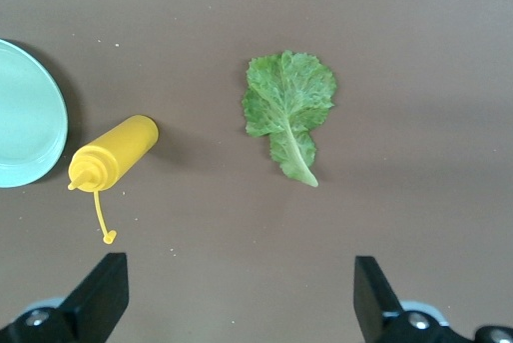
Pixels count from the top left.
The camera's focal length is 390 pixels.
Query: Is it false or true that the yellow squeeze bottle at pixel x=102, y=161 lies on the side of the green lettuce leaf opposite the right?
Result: true
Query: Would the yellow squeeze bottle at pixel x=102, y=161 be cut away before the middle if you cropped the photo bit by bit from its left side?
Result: yes
